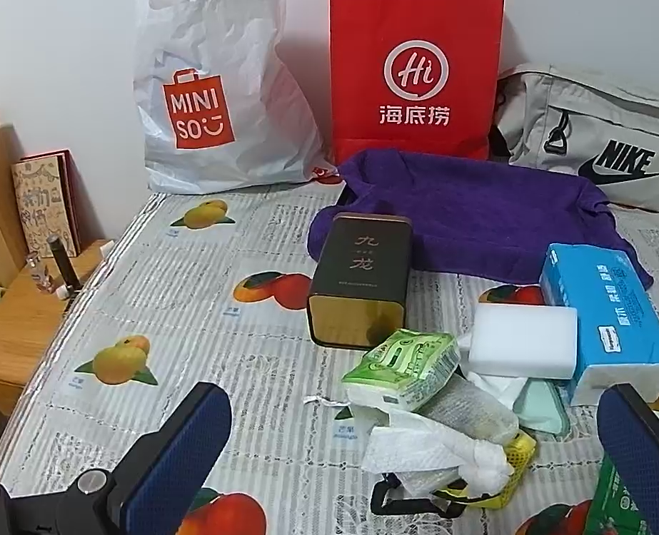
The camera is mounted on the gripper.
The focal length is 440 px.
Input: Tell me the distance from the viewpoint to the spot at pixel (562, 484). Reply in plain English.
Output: Somewhere near 25.5 cm.
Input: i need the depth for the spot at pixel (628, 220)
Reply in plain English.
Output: Roughly 51.5 cm.
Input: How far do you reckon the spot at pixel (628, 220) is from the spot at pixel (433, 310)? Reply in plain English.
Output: Straight line: 35.6 cm.
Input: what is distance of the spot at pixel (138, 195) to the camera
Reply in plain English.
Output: Depth: 81.4 cm.
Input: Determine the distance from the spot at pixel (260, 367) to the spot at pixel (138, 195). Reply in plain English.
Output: Roughly 59.7 cm in a straight line.
